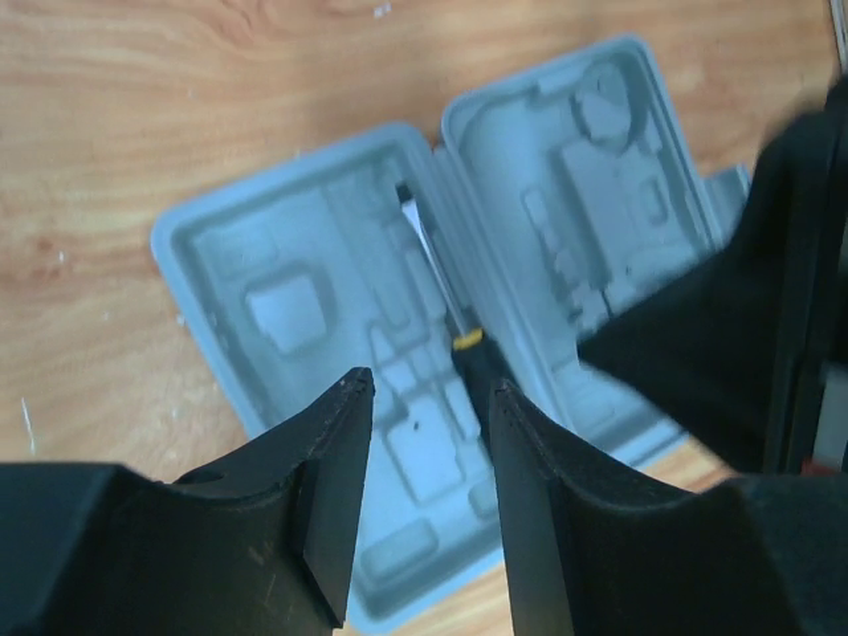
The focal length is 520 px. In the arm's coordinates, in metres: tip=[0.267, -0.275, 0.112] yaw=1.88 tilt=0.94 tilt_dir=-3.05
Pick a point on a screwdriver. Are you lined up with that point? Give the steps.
Screwdriver: pixel (478, 358)
Spot straight below the gripper: (376, 368)
Error right in the picture ≈ 0.044 m
Error up in the picture ≈ 0.005 m
Picture right, in the arm's axes = (cos(yaw), sin(yaw)) = (cos(1.88), sin(1.88)) = (-0.304, 0.953)
Picture up, in the arm's axes = (-sin(yaw), cos(yaw)) = (-0.953, -0.304)
Move = error right × picture right + error up × picture up = 0.044 × (-0.304, 0.953) + 0.005 × (-0.953, -0.304) = (-0.018, 0.040) m
Goal = tip + move = (0.267, -0.275) + (-0.018, 0.040) = (0.249, -0.235) m
Distance to move = √((-0.018)² + 0.040²) = 0.044 m
Lined up (within 0.02 m)? 0.044 ≥ 0.02, so no
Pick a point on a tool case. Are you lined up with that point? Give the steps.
Tool case: pixel (563, 199)
Spot straight below the gripper: (376, 368)
Error right in the picture ≈ 0.093 m
Error up in the picture ≈ 0.086 m
Picture right, in the arm's axes = (cos(yaw), sin(yaw)) = (cos(1.88), sin(1.88)) = (-0.304, 0.953)
Picture up, in the arm's axes = (-sin(yaw), cos(yaw)) = (-0.953, -0.304)
Move = error right × picture right + error up × picture up = 0.093 × (-0.304, 0.953) + 0.086 × (-0.953, -0.304) = (-0.110, 0.062) m
Goal = tip + move = (0.267, -0.275) + (-0.110, 0.062) = (0.157, -0.213) m
Distance to move = √((-0.110)² + 0.062²) = 0.126 m
Lined up (within 0.02 m)? 0.126 ≥ 0.02, so no
